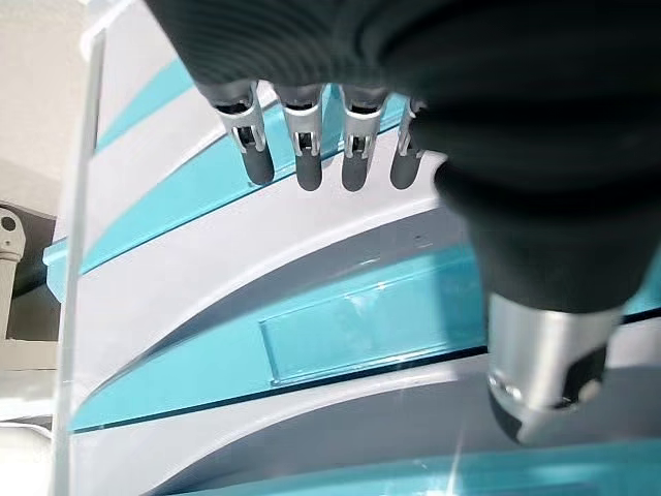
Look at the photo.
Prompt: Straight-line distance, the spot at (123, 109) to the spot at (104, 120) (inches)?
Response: 1.2 inches

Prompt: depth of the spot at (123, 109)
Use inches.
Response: 11.1 inches

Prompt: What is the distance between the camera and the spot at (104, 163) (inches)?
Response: 10.6 inches

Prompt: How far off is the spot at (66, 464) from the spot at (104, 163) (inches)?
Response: 8.7 inches

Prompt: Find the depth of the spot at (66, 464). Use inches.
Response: 7.4 inches

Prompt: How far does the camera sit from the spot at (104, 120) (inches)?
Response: 11.7 inches

